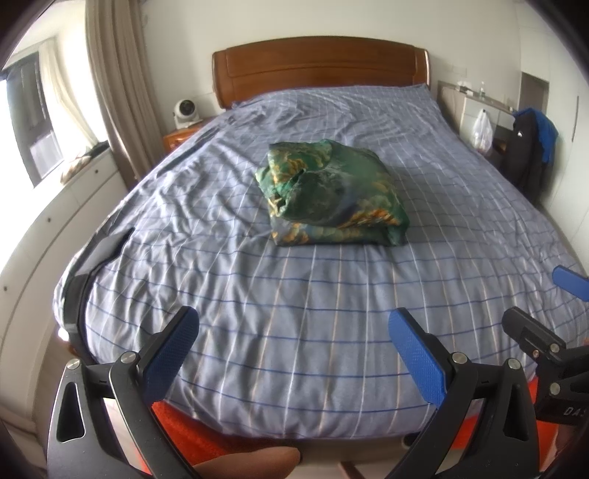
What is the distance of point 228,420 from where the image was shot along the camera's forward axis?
0.808 ft

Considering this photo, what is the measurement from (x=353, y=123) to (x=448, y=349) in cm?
113.2

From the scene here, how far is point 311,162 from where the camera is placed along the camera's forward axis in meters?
0.44

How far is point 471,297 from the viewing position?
32.3cm

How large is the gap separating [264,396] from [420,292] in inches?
11.98

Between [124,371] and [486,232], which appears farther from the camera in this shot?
[486,232]

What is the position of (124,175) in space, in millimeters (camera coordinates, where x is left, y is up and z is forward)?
(1404, 583, 1474)

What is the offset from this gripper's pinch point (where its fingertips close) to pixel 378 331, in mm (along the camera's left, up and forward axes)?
(-133, -98, 183)

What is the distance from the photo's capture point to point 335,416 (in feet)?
0.78

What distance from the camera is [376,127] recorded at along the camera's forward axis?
39.81 inches

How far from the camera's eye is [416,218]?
0.49 meters

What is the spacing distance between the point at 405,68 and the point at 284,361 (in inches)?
83.57

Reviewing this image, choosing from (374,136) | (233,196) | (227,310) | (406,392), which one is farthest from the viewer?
(374,136)

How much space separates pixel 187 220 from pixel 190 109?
1.71 metres

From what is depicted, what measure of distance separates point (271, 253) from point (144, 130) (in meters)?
1.91

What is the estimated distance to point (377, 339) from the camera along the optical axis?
0.30 m

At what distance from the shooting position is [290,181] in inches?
15.44

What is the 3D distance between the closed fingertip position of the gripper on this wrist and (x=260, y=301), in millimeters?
250

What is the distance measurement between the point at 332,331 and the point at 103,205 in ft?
6.25

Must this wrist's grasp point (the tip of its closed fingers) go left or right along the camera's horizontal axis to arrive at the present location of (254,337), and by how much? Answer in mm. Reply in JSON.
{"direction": "left", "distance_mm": 58}

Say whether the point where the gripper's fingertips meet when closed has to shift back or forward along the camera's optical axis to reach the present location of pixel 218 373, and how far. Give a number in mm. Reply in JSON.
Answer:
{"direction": "forward", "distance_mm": 154}

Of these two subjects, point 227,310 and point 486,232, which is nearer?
point 227,310

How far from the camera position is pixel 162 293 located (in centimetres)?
38.3

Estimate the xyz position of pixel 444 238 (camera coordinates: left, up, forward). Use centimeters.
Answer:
(-34.7, 1.3, 43.6)

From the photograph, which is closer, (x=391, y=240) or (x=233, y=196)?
(x=391, y=240)

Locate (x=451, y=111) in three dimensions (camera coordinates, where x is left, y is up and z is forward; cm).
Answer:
(-134.9, 111.9, 132.3)

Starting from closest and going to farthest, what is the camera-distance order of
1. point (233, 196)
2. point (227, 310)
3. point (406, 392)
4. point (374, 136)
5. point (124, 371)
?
point (124, 371) → point (406, 392) → point (227, 310) → point (233, 196) → point (374, 136)
